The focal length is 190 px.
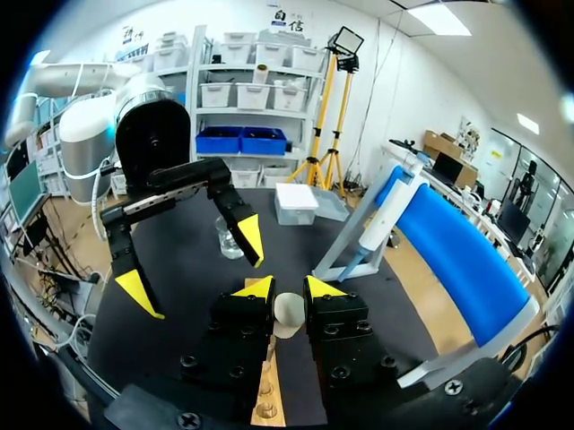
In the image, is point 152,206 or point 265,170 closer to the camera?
point 152,206

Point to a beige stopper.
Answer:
[287,312]

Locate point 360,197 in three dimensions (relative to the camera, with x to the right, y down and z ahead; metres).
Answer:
(0.966, -0.170, 2.495)

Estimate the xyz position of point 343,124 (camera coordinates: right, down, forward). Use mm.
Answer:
(679, -1091, 2198)

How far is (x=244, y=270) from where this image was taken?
37.8cm

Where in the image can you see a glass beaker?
(228,238)

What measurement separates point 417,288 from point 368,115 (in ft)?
7.123

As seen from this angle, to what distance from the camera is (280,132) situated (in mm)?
2003

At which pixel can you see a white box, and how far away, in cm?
(296, 202), 50.6 cm

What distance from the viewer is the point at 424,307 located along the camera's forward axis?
108.9 cm

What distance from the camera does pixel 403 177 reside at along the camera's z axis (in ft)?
0.644

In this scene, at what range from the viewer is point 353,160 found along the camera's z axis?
8.284 ft

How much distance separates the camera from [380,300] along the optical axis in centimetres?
34.3

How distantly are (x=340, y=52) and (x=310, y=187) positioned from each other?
141.9 cm

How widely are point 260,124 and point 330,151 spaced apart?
0.887 m

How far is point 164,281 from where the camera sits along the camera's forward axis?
12.16 inches

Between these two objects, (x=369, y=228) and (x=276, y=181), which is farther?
(x=276, y=181)

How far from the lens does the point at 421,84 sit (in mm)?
1928

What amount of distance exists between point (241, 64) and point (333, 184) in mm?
1900
